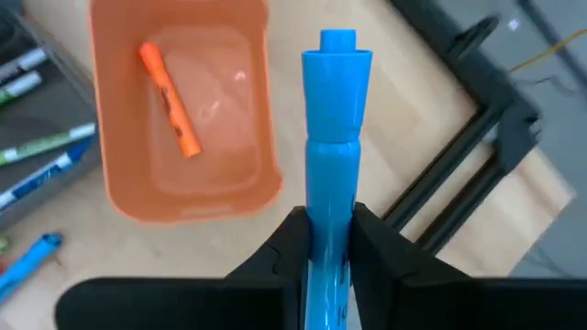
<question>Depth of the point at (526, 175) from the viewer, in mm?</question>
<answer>about 385 millimetres</answer>
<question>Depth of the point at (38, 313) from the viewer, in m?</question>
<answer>about 0.300 metres</answer>
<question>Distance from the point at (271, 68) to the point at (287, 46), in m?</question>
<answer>about 0.032 metres</answer>
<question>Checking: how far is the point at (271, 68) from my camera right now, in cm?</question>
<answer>about 33.4 centimetres</answer>
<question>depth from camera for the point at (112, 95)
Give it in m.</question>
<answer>about 0.254 metres</answer>
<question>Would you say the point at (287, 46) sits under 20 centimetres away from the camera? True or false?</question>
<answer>false</answer>
